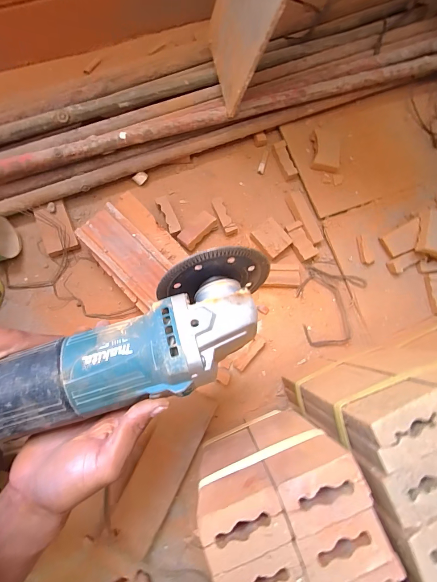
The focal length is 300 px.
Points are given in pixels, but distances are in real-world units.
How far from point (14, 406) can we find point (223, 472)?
18.1 centimetres

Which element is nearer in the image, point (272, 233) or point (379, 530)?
point (379, 530)

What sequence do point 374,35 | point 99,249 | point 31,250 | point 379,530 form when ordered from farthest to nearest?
point 374,35
point 31,250
point 99,249
point 379,530

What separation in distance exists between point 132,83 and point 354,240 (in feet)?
1.408

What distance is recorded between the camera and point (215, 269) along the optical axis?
24.6cm

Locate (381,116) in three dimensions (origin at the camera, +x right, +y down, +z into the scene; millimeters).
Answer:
(288, -308, 537)

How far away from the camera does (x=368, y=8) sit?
21.11 inches

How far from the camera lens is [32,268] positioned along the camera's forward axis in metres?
0.458

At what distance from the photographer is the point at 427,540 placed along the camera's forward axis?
21.2 cm

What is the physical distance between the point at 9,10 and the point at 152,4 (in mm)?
210

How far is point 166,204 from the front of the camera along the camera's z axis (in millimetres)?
472

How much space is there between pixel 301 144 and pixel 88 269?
0.399 metres

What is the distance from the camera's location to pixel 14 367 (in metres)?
0.210

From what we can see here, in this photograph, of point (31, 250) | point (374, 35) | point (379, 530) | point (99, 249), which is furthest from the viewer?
point (374, 35)

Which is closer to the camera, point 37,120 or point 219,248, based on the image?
point 219,248

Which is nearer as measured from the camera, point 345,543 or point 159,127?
point 345,543

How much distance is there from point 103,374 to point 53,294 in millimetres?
305

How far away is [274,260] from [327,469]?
0.315m

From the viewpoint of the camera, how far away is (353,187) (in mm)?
508

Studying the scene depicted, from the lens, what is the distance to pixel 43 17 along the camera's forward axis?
17.85 inches

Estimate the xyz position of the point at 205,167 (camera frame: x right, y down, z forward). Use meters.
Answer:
(-0.022, -0.204, 0.504)

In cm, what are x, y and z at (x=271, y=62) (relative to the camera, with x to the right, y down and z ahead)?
(8.6, -37.5, 49.8)

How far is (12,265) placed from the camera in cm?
45.5
